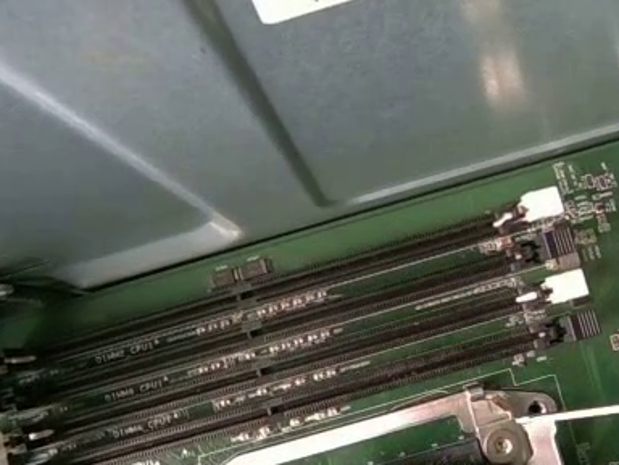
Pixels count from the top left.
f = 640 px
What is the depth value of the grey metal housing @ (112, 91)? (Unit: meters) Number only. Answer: 0.08
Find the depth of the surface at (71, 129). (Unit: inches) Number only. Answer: 4
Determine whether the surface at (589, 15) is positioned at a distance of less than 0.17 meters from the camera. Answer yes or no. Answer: Yes.
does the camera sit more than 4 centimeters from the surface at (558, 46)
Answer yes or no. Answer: Yes.
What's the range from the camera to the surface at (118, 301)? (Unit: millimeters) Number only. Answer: 177
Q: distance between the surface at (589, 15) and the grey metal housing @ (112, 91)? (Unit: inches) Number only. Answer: 3
